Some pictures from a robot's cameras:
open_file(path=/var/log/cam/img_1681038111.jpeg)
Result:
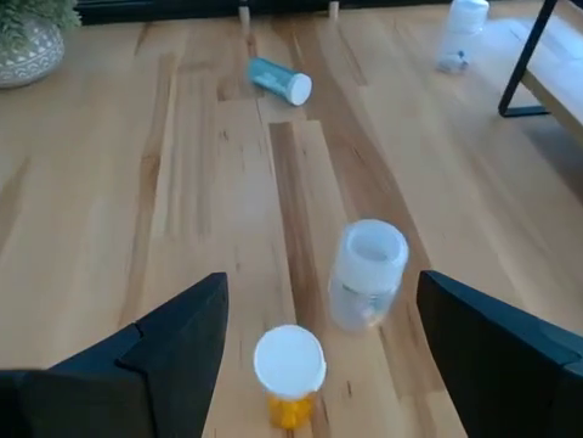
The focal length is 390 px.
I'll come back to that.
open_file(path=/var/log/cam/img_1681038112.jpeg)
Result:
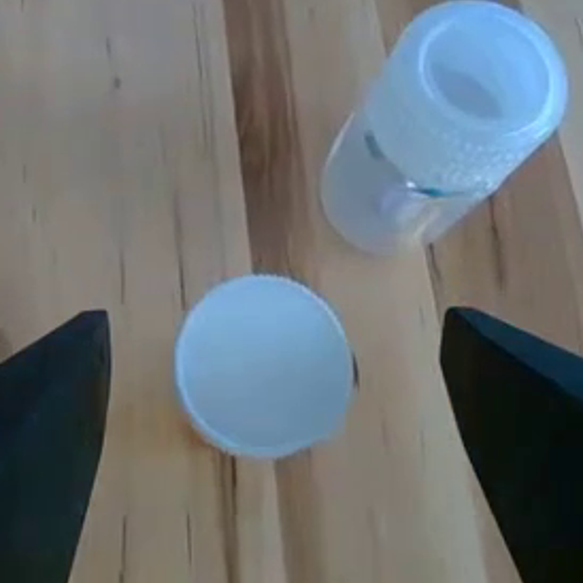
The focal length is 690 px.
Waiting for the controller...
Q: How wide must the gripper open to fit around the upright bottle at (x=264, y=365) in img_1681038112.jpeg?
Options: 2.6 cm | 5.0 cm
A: 2.6 cm
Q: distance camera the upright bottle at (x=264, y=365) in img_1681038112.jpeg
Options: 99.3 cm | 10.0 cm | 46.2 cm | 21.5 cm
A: 10.0 cm
